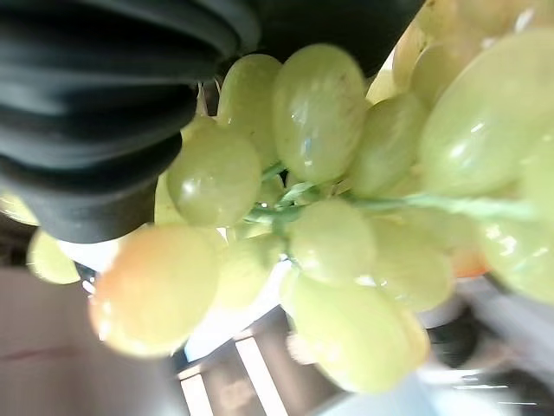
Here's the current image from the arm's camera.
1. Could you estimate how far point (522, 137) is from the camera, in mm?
64 millimeters
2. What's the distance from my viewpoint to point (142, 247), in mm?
75 millimeters
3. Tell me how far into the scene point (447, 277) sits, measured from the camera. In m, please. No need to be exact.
0.09 meters
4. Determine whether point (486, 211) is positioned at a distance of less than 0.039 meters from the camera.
no
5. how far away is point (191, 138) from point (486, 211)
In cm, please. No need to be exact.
8 centimeters
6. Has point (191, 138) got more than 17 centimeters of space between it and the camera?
no
